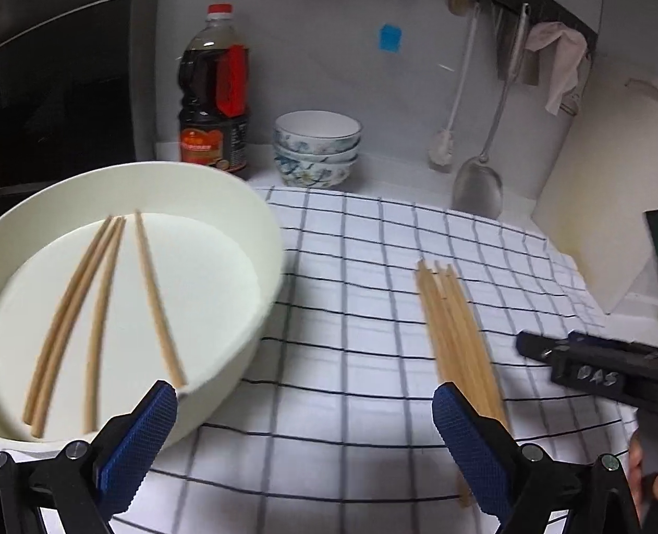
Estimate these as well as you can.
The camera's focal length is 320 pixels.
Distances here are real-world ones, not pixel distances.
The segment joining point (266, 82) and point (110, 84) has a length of 23.2 cm.
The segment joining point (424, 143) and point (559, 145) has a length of 29.3 cm.
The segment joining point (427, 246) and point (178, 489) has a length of 35.6 cm.
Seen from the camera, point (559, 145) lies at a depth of 47.0 cm.
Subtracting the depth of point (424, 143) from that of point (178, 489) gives -35.7 cm.
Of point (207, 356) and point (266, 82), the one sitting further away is point (266, 82).
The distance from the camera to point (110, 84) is 31.3 cm.
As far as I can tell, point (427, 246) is 38.1 cm from the camera.
